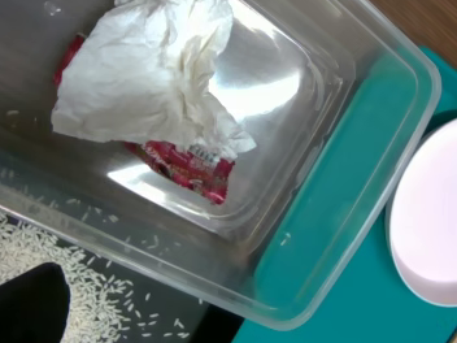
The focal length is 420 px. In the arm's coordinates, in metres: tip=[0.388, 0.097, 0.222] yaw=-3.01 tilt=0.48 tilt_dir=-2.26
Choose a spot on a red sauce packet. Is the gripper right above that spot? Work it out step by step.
Red sauce packet: pixel (194, 168)
Spot straight below the gripper: (167, 152)
Gap right in the picture ≈ 0.018 m
Gap up in the picture ≈ -0.011 m
Picture right, in the arm's axes = (cos(yaw), sin(yaw)) = (cos(-3.01), sin(-3.01)) = (-0.991, -0.131)
Picture up, in the arm's axes = (-sin(yaw), cos(yaw)) = (0.131, -0.991)
Move = gap right × picture right + gap up × picture up = 0.018 × (-0.991, -0.131) + (-0.011) × (0.131, -0.991) = (-0.019, 0.009) m
New position = tip + move = (0.388, 0.097) + (-0.019, 0.009) = (0.369, 0.106) m
Length of the move = √((-0.019)² + 0.009²) = 0.021 m
Lined up (within 0.02 m)? 0.021 ≥ 0.02, so no
